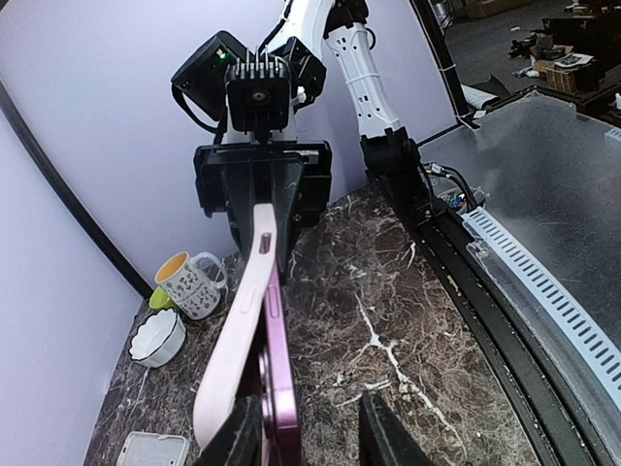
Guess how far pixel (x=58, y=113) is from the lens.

about 67.0 cm

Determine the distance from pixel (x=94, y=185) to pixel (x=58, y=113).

about 22.8 cm

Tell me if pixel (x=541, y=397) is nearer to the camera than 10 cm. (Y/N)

N

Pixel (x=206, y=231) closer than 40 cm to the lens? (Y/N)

N

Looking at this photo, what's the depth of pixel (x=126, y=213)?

about 83.1 cm

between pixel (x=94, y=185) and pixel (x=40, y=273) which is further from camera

pixel (x=94, y=185)

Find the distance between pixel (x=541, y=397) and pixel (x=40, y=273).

about 91.4 cm

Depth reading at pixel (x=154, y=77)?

about 66.5 cm

